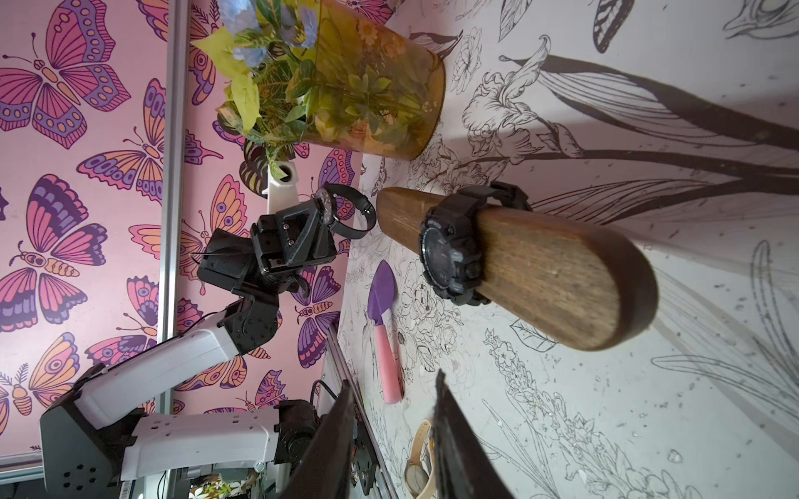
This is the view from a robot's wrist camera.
Query: With two side-by-side cameras at this spot, which would have the smaller pixel offset between views: the black digital watch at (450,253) or the purple-bladed trowel?
Result: the purple-bladed trowel
Query: Suppose a cable pulls the purple-bladed trowel and the black digital watch toward the lens at the same speed. Does the black digital watch arrive first?
Result: yes
